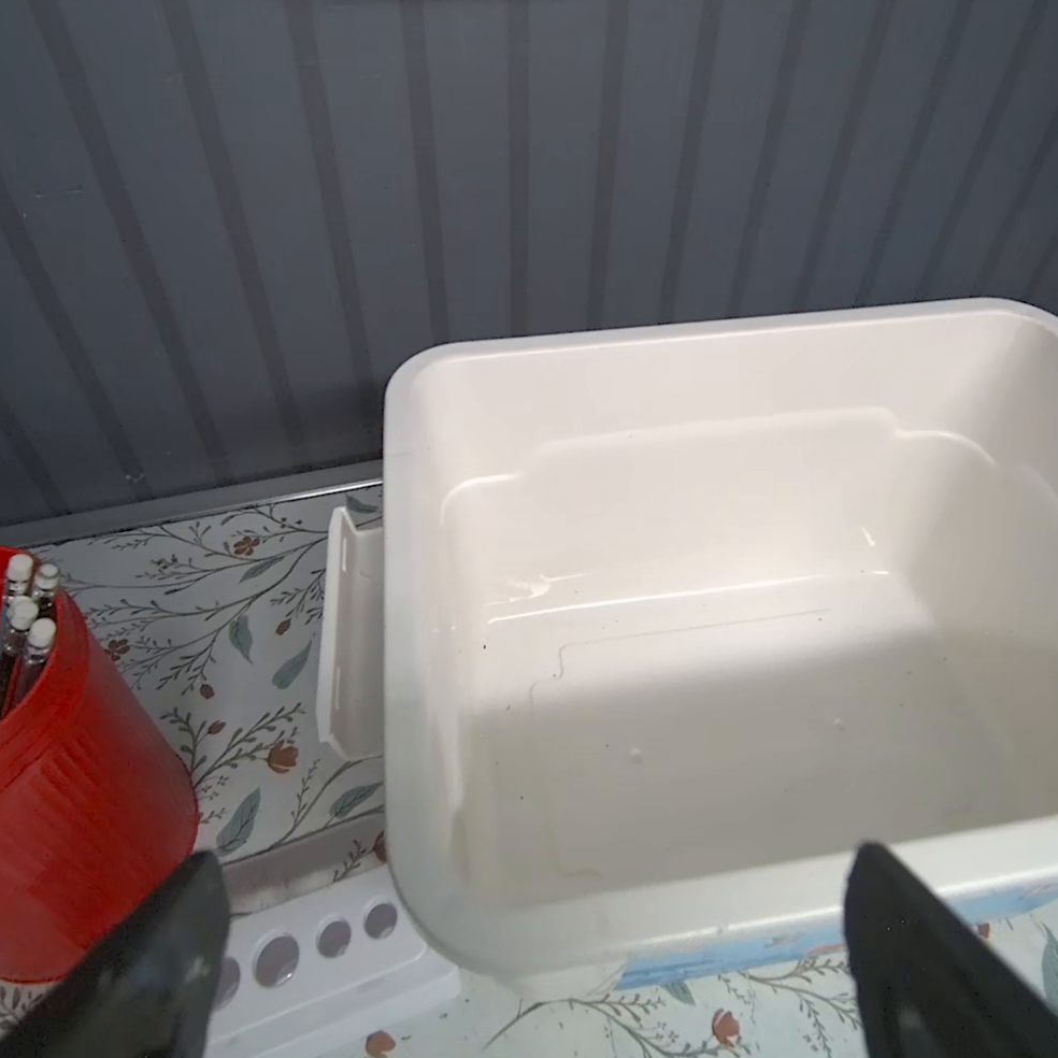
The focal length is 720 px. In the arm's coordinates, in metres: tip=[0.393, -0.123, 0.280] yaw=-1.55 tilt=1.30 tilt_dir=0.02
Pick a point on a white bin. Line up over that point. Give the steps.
White bin: at (808, 585)
Spot straight below the gripper: below the picture
Gap right in the picture ≈ 0.173 m
Gap up in the picture ≈ 0.251 m
Picture right, in the arm's axes = (cos(yaw), sin(yaw)) = (cos(-1.55), sin(-1.55)) = (0.021, -1.000)
Picture up, in the arm's axes = (-sin(yaw), cos(yaw)) = (1.000, 0.021)
Move = gap right * picture right + gap up * picture up = 0.173 * (0.021, -1.000) + 0.251 * (1.000, 0.021) = (0.255, -0.168) m
Target = tip + move = (0.393, -0.123) + (0.255, -0.168) = (0.648, -0.291) m
Length of the move = sqrt(0.255^2 + (-0.168)^2) = 0.305 m
Already lined up (within 0.02 m)? 0.305 >= 0.02, so no
